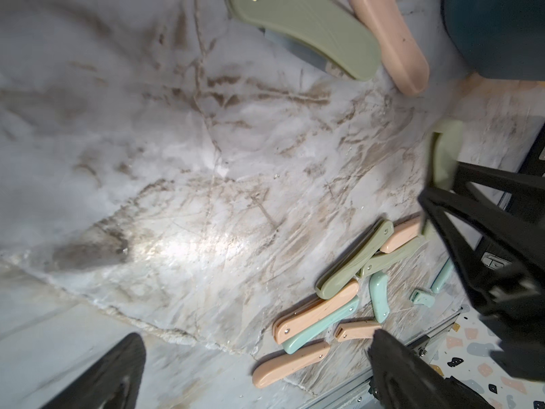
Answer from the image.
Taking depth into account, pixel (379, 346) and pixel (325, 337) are 20.0 cm apart.
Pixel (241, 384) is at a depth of 20.5 cm.
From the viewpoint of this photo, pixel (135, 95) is 9.1 cm away.
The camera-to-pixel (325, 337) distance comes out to 26.4 cm.
